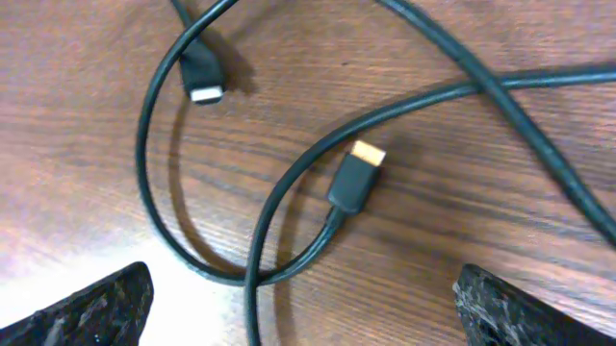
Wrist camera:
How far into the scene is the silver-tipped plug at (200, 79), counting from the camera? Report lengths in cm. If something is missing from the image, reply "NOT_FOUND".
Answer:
15.5 centimetres
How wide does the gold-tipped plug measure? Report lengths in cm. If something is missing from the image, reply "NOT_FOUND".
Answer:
1.5 centimetres
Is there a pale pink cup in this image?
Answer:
no
